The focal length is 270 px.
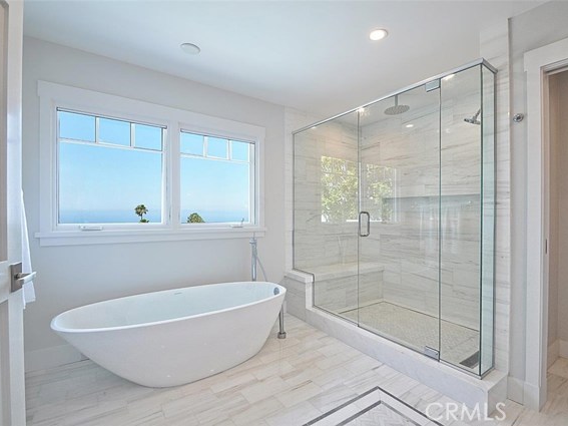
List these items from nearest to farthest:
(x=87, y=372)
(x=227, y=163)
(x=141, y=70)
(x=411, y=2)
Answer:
1. (x=411, y=2)
2. (x=87, y=372)
3. (x=141, y=70)
4. (x=227, y=163)

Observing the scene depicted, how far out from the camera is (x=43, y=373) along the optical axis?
2042mm

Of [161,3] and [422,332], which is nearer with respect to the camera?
[161,3]

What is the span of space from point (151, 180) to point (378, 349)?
2.57 m

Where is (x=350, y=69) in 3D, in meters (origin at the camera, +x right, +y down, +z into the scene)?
(0.62, -1.35, 2.56)

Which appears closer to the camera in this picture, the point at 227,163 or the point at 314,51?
the point at 314,51

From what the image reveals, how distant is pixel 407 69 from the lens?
255 centimetres

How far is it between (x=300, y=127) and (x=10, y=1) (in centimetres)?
290

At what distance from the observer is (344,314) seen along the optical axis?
113 inches

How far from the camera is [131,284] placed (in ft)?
8.02

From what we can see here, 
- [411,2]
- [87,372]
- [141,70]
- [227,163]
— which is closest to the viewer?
[411,2]

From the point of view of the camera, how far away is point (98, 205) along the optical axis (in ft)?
7.83

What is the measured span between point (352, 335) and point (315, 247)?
127 centimetres

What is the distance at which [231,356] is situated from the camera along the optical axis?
6.91 feet

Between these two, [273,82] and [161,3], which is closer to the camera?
[161,3]

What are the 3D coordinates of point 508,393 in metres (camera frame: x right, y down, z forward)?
(1.51, 1.21, 1.84)

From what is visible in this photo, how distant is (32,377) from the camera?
1987 millimetres

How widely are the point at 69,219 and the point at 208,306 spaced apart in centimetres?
141

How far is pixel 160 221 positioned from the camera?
2.67 metres

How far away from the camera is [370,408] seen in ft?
5.63

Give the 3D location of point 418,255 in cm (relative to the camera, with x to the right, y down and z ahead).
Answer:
(161, 51, 328)

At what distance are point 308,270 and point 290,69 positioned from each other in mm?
2240

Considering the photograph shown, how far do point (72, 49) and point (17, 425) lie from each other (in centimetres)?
256
